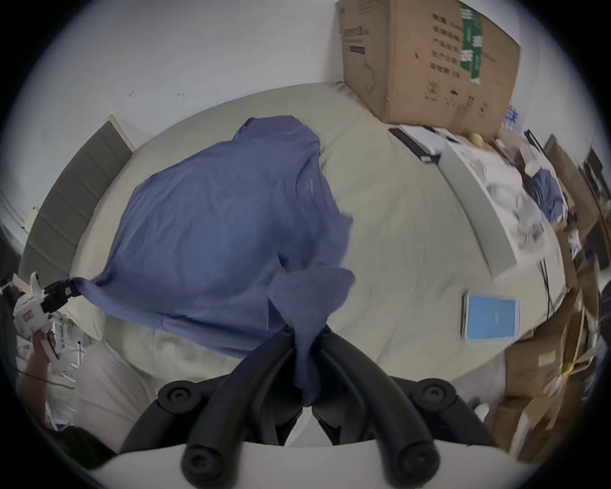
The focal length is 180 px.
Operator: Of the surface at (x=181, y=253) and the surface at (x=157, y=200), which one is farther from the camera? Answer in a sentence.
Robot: The more distant is the surface at (x=157, y=200).
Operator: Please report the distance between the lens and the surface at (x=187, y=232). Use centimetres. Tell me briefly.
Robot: Maybe 30.3 cm.
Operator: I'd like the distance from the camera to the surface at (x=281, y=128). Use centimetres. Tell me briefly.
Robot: Depth: 41.3 cm.
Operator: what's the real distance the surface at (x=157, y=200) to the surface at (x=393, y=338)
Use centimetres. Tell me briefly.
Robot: Roughly 57.6 cm.
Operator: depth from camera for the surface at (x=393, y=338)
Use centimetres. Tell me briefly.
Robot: Approximately 19.3 cm.
